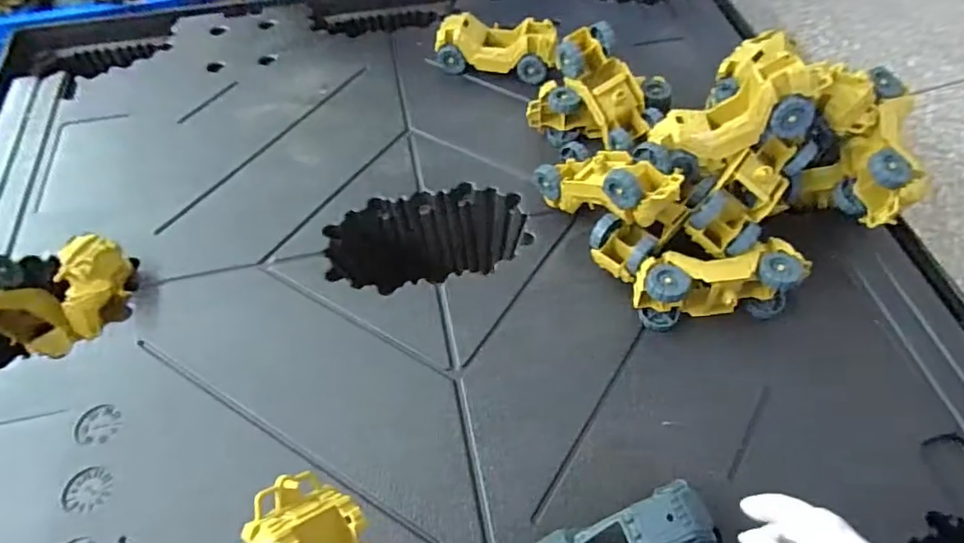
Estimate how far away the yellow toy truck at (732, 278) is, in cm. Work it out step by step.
Opposite edges: (632, 295), (810, 271)
True span ~ 18.2 cm
Span in pixels = sqrt((810 - 632)**2 + (295 - 271)**2) = 180 px
Focal length ~ 540 px
Distance from the camera = focal length * true span / span in pixels = 540 * 18.2 / 180 = 54.6 cm
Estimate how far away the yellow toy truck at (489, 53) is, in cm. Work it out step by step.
Opposite edges: (434, 40), (557, 55)
True span ~ 17.1 cm
Span in pixels = sqrt((557 - 434)**2 + (55 - 40)**2) = 124 px
Distance from the camera = focal length * true span / span in pixels = 540 * 17.1 / 124 = 74.5 cm
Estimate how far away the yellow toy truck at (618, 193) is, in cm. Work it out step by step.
Opposite edges: (535, 171), (681, 197)
True span ~ 15.6 cm
Span in pixels = sqrt((681 - 535)**2 + (197 - 171)**2) = 148 px
Distance from the camera = focal length * true span / span in pixels = 540 * 15.6 / 148 = 56.9 cm
